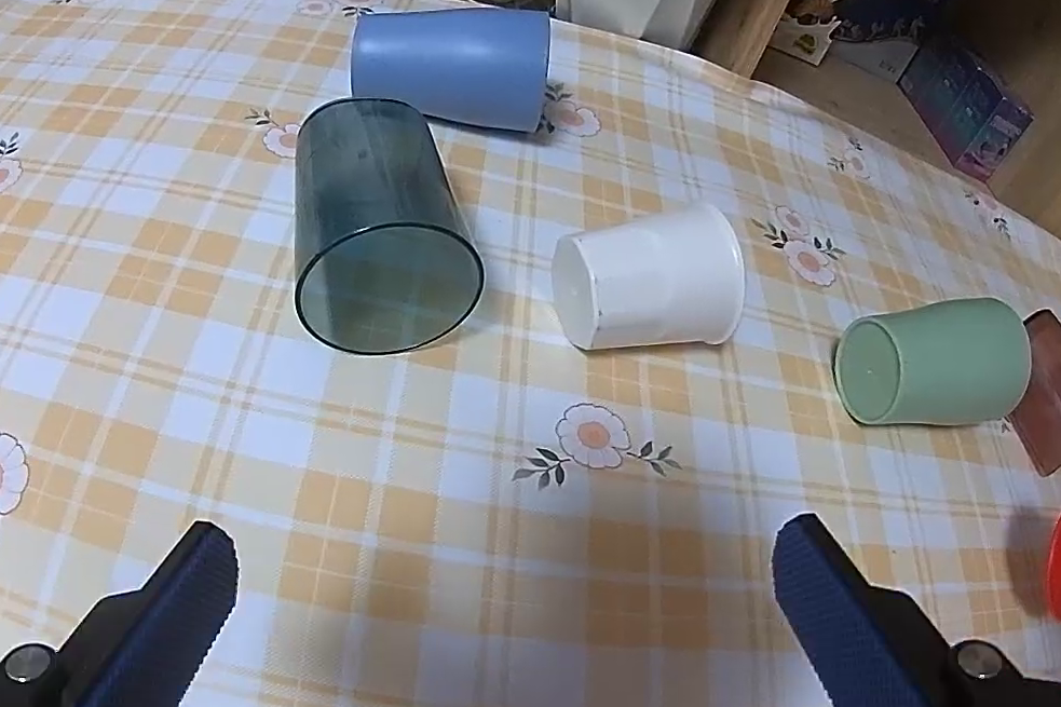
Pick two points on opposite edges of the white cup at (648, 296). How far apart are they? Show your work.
Physical size ≈ 5.3 cm
Endpoints: (645, 218), (651, 344)
Size in pixels = √((651 - 645)² + (344 - 218)²) = 126 px
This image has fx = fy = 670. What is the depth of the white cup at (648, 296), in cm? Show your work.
Depth = focal length × physical size / size in pixels = 670 × 5.3 / 126 = 28.2 cm
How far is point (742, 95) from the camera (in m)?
0.479
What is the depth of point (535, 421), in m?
0.267
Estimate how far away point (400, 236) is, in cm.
22.2
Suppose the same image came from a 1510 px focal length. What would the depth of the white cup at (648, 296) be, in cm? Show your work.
Depth = focal length × physical size / size in pixels = 1510 × 5.3 / 126 = 63.5 cm
